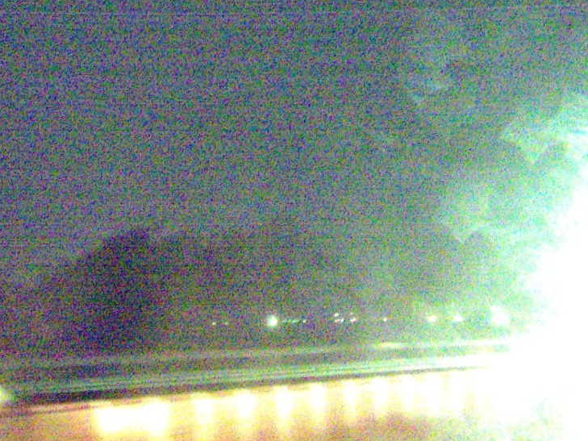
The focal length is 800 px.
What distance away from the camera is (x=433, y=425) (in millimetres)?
9072

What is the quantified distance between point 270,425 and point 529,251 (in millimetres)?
7659

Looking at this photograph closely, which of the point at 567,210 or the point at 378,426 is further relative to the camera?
the point at 567,210

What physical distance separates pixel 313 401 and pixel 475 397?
2.88 meters

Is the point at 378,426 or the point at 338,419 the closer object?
the point at 338,419

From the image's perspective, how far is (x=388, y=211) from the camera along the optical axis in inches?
97.9

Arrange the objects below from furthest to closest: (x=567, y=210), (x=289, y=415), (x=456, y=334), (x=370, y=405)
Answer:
(x=456, y=334)
(x=567, y=210)
(x=370, y=405)
(x=289, y=415)

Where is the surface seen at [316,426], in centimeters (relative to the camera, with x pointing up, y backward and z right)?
(-189, -758, 22)

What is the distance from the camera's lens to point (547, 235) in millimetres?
13275

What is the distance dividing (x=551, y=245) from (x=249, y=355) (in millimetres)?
7680

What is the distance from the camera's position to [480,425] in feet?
31.3

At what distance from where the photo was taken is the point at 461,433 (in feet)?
30.8

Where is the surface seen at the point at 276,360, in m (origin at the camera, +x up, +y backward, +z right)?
(-3.30, -19.46, -0.43)

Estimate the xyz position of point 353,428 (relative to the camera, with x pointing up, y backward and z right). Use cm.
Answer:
(-199, -796, 59)

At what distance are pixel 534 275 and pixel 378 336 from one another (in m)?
7.12

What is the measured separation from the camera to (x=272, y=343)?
19.3 m

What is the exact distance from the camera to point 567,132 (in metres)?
13.3

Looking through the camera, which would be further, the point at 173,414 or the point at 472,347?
the point at 472,347

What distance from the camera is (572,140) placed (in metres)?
13.3

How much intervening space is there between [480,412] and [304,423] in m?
2.46

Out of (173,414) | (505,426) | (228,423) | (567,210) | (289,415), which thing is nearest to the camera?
(173,414)

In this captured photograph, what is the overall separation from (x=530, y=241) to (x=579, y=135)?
1694 mm

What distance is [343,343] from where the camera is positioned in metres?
20.1
